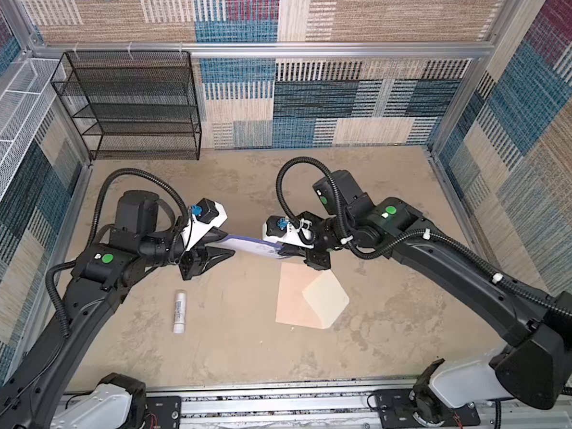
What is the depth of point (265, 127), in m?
1.199
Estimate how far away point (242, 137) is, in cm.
122.5
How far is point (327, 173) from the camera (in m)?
0.558
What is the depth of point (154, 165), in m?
1.196
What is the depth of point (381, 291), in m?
0.913
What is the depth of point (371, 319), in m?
0.874
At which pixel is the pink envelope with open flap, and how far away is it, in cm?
(312, 297), 91.2 cm
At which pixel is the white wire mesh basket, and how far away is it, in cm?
(23, 104), 87.2 cm
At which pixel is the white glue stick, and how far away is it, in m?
(180, 297), 0.897 m
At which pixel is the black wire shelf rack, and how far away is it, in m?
(127, 104), 1.116 m
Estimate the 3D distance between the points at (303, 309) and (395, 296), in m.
0.236
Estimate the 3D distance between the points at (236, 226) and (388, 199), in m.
0.535
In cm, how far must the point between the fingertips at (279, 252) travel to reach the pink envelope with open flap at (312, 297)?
23.8
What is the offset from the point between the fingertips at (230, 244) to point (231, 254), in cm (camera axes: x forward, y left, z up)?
-1.7, -0.5, -1.6
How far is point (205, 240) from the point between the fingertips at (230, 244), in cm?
4.9
